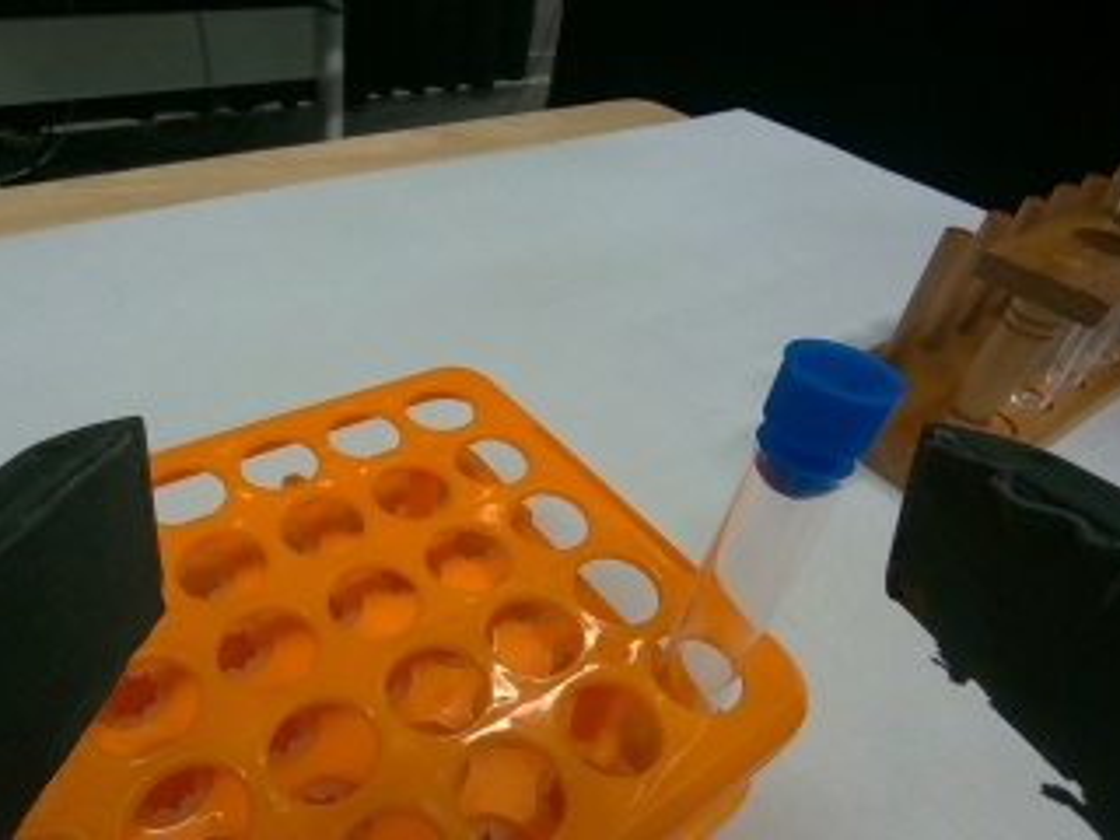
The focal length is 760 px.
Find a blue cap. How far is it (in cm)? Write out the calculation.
Location: (834, 390)
Endpoints: (773, 486), (856, 352)
Apparent size = sqrt((856 - 773)^2 + (486 - 352)^2) = 158 px
Real size: about 2.3 cm
Depth = focal length * real size / apparent size = 760 * 2.3 / 158 = 11.1 cm
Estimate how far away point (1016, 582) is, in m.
0.069
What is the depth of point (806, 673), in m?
0.205
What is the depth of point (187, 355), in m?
0.286
